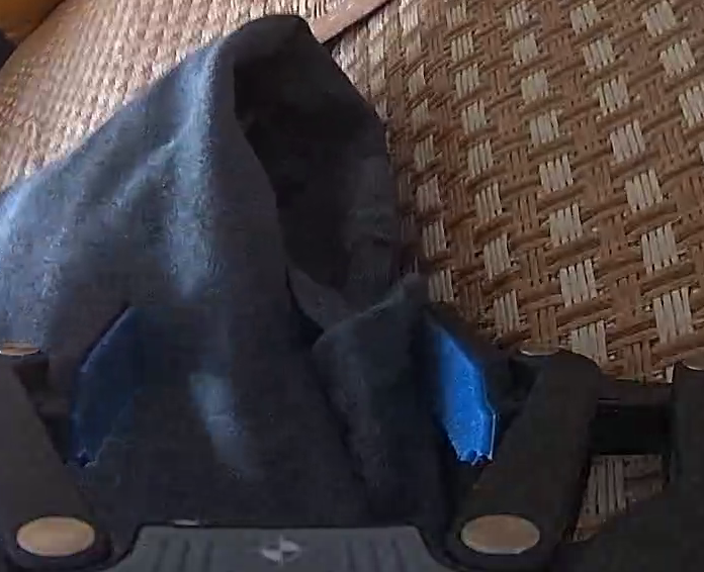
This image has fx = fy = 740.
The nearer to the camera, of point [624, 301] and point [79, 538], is point [79, 538].
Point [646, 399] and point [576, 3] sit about 13.9 centimetres from each other.
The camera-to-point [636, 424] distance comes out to 9.1 centimetres.
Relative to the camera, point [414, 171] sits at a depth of 21.2 centimetres.
